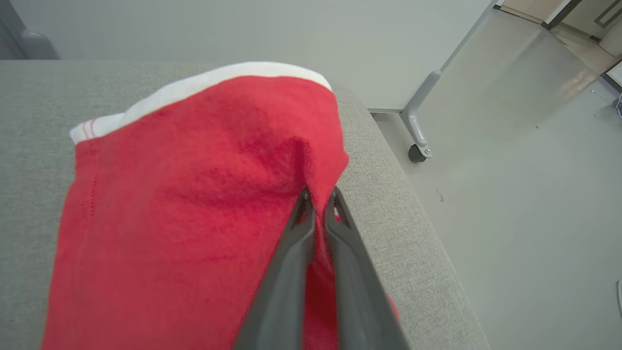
### What's the as-the-crow-flies distance from pixel x=48, y=72 to the floor at x=525, y=194 in inches? Use a full sentence.
Going straight from pixel x=48, y=72 to the floor at x=525, y=194 covers 47.9 in.

### What's the as-the-crow-flies distance from pixel x=468, y=264 to pixel x=469, y=161 in inches? Use a full sentence.
Going straight from pixel x=468, y=264 to pixel x=469, y=161 covers 18.0 in.

### What's the as-the-crow-flies distance from pixel x=194, y=21 to pixel x=487, y=261 in inches? Use a full sentence.
Going straight from pixel x=194, y=21 to pixel x=487, y=261 covers 37.1 in.

### What's the as-the-crow-flies distance from pixel x=513, y=166 to pixel x=471, y=85 in inches? Use a full sentence.
Going straight from pixel x=513, y=166 to pixel x=471, y=85 covers 18.4 in.

### Does pixel x=48, y=72 fall at a range of less than 20 in from the camera? Write 1 for yes and 0 for no.
1

### which of pixel x=487, y=261 and the floor at x=525, y=194 does the camera see from farther away
Use a full sentence.
Comparing how far pixel x=487, y=261 and the floor at x=525, y=194 are from the camera, the farther is the floor at x=525, y=194.

